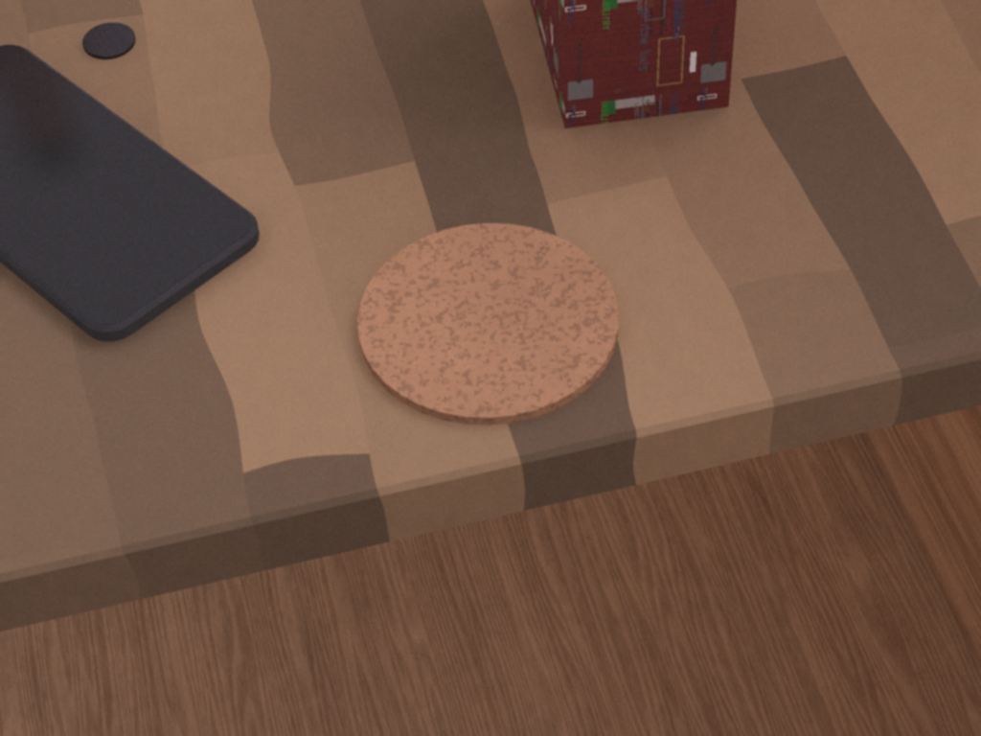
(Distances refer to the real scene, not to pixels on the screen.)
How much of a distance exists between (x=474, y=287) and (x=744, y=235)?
0.331ft

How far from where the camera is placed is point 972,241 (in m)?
0.699

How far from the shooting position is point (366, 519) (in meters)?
0.644

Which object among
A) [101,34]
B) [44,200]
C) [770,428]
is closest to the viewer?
[770,428]

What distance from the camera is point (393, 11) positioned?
31.26 inches

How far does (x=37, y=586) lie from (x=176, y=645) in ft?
2.954

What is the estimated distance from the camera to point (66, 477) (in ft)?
2.112

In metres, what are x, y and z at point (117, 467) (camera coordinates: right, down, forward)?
(-0.123, 0.033, 0.646)

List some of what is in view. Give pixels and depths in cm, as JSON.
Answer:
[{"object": "coaster", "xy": [488, 324], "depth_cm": 67.6}]

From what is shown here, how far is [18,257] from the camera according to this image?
27.52 inches

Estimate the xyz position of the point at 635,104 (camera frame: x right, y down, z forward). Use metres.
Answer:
(0.055, -0.100, 0.740)

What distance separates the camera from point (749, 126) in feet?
2.436

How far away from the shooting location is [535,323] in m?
0.675

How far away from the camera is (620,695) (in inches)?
57.77

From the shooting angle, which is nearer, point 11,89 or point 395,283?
point 395,283

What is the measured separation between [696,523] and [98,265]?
0.939 meters
